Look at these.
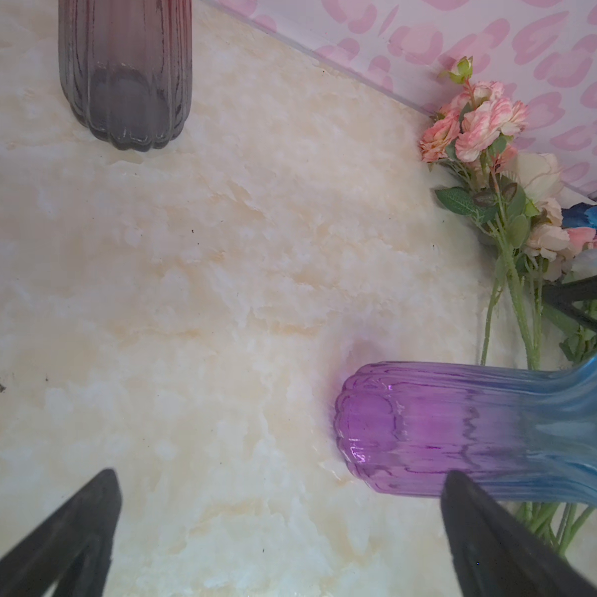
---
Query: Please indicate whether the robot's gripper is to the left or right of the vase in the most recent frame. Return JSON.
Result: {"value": "right"}
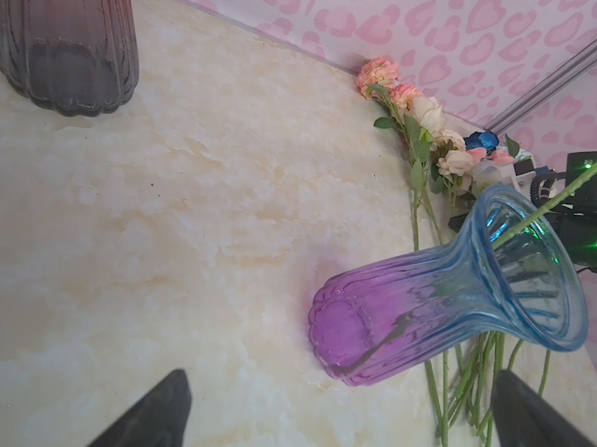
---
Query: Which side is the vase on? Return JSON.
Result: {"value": "right"}
